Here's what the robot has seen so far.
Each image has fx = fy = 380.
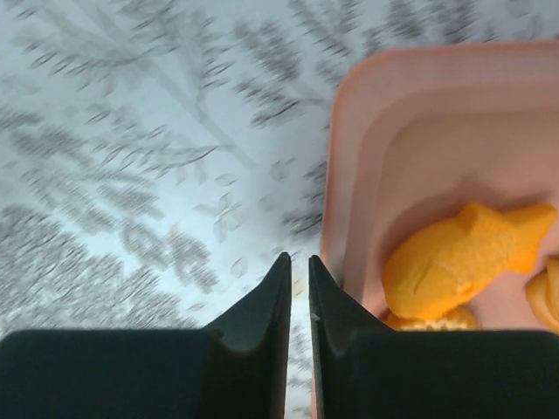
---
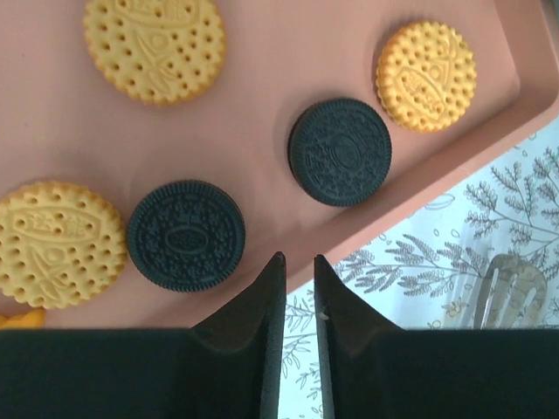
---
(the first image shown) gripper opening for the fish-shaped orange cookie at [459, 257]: 3 cm
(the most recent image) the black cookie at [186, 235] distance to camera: 16 cm
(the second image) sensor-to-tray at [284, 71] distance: 16 cm
